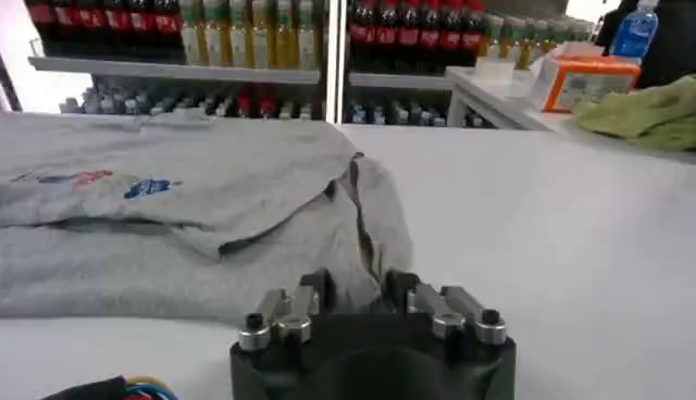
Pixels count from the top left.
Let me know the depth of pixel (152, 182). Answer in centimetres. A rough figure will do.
roughly 32 centimetres
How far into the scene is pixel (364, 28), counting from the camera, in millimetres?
roughly 1135 millimetres
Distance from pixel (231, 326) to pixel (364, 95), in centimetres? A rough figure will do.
roughly 130 centimetres
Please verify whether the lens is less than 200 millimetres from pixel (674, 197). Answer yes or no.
no
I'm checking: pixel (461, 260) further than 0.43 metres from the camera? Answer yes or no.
no
